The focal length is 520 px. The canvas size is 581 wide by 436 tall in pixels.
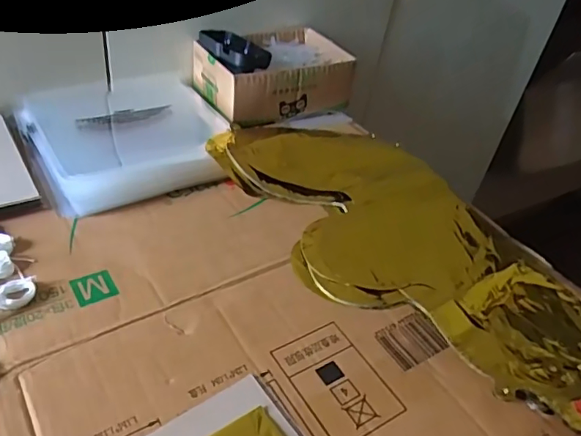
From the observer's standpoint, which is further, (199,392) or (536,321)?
(536,321)

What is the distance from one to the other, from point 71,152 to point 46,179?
4.3cm

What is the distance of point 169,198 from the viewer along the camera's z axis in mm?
544

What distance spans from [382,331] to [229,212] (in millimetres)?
196

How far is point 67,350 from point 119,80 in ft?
1.421

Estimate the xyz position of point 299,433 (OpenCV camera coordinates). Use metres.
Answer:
(0.006, 0.150, 0.366)

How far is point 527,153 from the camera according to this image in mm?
1459

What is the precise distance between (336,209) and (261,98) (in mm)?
192

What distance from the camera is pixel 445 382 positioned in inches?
16.57

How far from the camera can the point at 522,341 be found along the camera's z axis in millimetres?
459

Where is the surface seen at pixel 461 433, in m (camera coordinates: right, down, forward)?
(0.123, 0.157, 0.390)

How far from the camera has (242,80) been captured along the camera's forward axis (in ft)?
2.082

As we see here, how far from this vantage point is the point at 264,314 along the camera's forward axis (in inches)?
17.35

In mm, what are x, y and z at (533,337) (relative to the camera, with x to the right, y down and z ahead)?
(208, 103, 465)

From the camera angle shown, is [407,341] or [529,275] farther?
[529,275]

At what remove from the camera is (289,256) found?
1.629 ft

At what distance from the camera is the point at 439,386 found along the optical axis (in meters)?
0.418

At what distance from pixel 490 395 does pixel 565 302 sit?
0.478 feet

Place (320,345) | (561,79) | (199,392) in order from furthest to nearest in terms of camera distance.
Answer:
(561,79)
(320,345)
(199,392)

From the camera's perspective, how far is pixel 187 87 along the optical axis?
0.723m

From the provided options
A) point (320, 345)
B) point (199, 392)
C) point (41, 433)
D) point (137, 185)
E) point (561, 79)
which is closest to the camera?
point (41, 433)

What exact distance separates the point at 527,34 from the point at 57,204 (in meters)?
1.158
